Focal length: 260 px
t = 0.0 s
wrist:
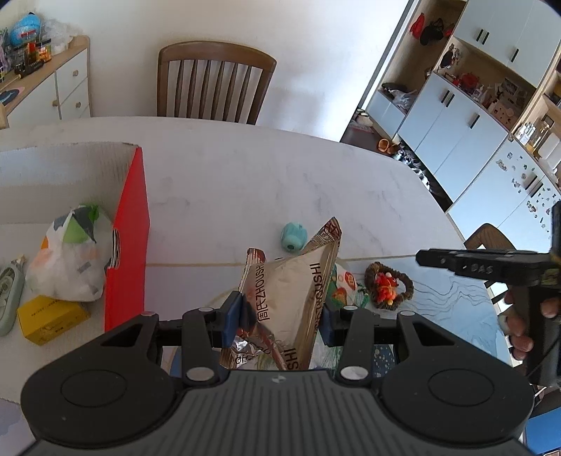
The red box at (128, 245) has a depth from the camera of 177 mm.
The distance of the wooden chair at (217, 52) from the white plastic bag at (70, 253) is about 954 mm.
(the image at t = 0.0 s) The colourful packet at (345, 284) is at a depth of 265 mm.
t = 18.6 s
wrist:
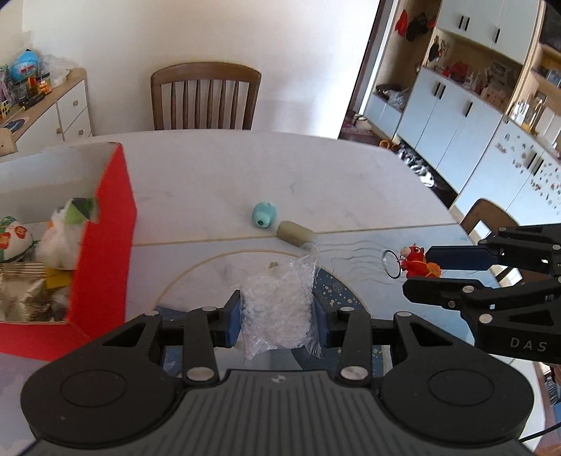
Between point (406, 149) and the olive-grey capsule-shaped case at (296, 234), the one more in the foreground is the olive-grey capsule-shaped case at (296, 234).
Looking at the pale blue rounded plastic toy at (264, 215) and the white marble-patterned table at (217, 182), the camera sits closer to the pale blue rounded plastic toy.
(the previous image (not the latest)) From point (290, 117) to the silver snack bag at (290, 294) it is 1258 mm.
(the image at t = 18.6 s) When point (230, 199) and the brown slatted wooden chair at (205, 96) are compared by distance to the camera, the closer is point (230, 199).
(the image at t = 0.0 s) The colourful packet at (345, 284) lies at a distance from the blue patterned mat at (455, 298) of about 254 mm.
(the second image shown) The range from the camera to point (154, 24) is 714 mm.
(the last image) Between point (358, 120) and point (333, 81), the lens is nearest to point (333, 81).
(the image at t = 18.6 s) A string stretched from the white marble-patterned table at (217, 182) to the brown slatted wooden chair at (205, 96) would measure 818 mm.
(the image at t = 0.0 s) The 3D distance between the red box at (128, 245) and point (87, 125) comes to 365 mm.
